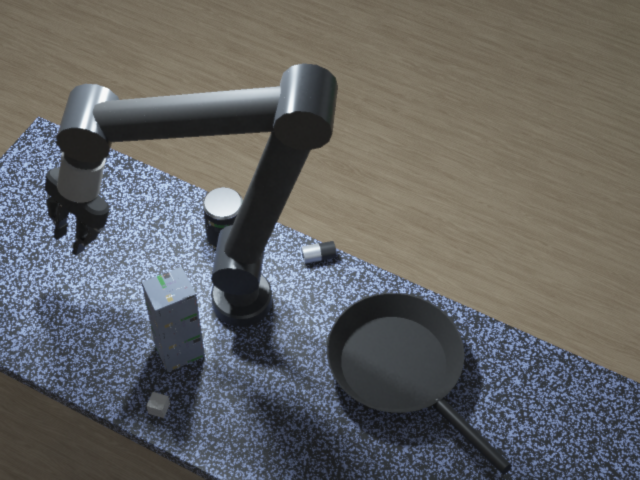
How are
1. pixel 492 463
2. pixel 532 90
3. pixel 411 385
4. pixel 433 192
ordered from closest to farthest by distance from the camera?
pixel 492 463 < pixel 411 385 < pixel 433 192 < pixel 532 90

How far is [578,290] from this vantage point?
2.808 meters

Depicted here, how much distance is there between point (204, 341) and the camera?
1.989 meters

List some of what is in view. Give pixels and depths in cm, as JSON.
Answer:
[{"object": "pan", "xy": [402, 360], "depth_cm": 196.8}, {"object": "can", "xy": [220, 211], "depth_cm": 202.1}]

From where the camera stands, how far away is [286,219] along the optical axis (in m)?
2.924

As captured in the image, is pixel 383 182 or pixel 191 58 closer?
pixel 383 182

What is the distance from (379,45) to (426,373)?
1572 millimetres

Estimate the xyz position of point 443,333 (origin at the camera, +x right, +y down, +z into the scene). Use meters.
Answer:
(0.220, 0.167, 1.983)

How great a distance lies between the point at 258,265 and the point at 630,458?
0.707m

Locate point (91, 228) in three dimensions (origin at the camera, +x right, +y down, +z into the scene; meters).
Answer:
(-0.384, -0.019, 1.866)

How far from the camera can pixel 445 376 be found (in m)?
1.948

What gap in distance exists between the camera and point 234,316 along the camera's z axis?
1.982 meters

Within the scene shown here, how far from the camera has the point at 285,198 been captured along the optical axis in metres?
1.737

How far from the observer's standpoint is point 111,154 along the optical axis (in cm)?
223.7

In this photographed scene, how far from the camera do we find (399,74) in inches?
127.27

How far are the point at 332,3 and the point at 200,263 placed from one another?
1.545 m

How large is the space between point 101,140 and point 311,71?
1.183ft

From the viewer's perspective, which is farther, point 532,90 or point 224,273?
point 532,90
